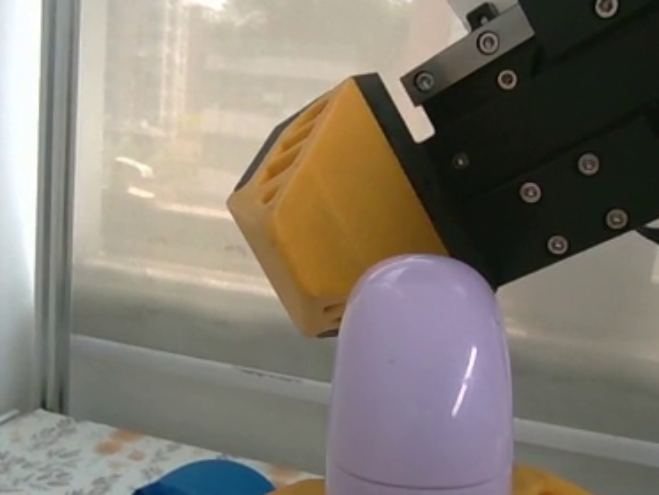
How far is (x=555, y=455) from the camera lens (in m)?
0.802

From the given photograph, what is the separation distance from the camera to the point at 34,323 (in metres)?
0.918

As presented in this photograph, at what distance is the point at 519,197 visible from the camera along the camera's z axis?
0.170 meters

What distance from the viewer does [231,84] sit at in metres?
0.850

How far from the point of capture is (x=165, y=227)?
910 mm

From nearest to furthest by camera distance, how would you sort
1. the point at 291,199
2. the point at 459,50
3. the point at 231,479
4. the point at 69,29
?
the point at 291,199 < the point at 459,50 < the point at 231,479 < the point at 69,29

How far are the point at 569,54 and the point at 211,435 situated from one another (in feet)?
2.821

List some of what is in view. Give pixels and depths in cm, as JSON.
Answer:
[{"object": "purple disc", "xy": [418, 449], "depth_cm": 6.6}]

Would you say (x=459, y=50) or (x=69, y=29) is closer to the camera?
(x=459, y=50)

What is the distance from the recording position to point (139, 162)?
2.952 feet

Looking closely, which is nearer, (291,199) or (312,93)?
(291,199)

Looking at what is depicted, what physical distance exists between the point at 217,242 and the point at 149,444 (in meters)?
0.253

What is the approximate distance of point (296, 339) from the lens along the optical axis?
0.888 metres

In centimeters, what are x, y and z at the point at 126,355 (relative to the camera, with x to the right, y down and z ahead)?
(-26.7, 14.4, 95.2)

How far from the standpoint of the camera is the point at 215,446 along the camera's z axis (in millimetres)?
938

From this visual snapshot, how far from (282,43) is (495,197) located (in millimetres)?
695

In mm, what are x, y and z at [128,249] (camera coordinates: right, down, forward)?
(-258, 2, 930)

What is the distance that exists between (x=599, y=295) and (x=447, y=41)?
33.5cm
